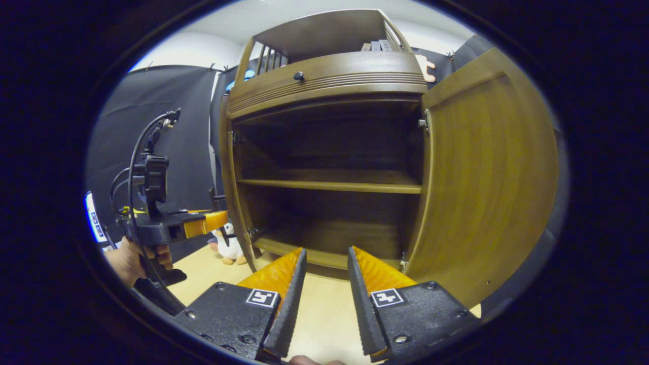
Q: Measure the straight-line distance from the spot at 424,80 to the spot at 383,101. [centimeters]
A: Roughly 11.9 cm.
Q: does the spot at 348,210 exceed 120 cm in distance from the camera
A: No.
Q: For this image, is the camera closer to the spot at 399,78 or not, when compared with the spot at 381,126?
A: Yes.
